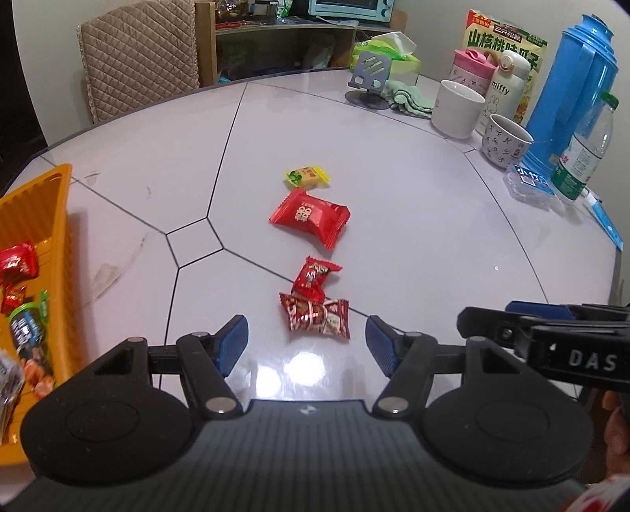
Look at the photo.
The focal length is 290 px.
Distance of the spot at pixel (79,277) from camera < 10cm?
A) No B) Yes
A)
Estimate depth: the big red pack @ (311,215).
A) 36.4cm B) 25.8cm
B)
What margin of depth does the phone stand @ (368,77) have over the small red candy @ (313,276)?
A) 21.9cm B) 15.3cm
A)
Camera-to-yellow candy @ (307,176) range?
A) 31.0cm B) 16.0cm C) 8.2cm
A)
